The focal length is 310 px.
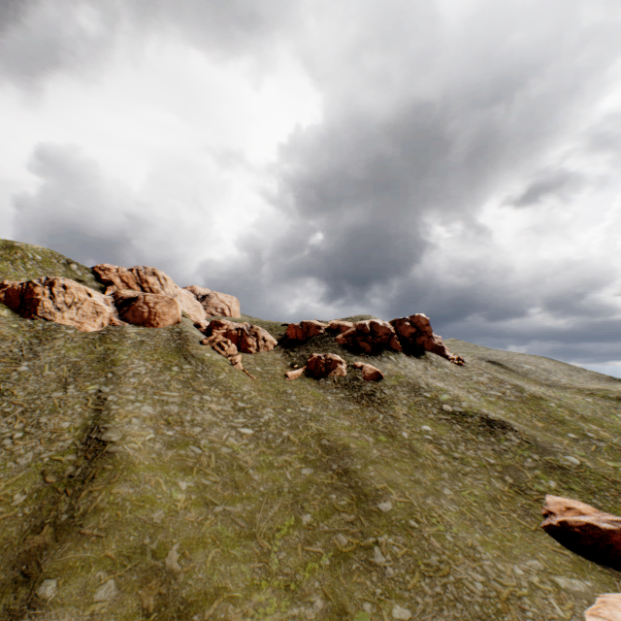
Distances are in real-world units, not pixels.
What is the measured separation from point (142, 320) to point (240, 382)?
21.4 meters

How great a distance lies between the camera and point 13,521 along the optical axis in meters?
18.9

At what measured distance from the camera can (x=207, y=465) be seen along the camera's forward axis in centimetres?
2606

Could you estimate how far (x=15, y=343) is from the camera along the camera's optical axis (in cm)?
3691

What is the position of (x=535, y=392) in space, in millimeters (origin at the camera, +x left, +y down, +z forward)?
(-35539, 12972, 49125)

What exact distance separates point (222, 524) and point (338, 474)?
34.5ft

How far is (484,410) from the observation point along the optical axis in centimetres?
3991

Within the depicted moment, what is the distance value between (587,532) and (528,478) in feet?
21.2

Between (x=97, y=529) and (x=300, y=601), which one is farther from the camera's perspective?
(x=97, y=529)

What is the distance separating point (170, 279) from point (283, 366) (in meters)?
45.2

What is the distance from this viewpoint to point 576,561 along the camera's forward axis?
2212 cm

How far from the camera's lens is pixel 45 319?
145 feet

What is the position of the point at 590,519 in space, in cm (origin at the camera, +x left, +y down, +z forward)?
(-2181, 1629, 2419)

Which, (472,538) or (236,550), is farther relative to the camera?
(472,538)

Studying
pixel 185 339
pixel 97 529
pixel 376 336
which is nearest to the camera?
pixel 97 529

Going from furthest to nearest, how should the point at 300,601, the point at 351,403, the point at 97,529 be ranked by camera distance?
1. the point at 351,403
2. the point at 97,529
3. the point at 300,601

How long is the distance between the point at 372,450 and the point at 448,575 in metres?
12.4

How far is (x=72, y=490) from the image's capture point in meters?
21.0

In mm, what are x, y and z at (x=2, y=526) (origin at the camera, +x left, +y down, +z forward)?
(18386, 12885, 18531)

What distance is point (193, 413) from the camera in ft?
106

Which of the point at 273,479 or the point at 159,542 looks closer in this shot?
the point at 159,542

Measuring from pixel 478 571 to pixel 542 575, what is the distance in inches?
186

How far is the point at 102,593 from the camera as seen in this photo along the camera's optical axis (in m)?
16.0
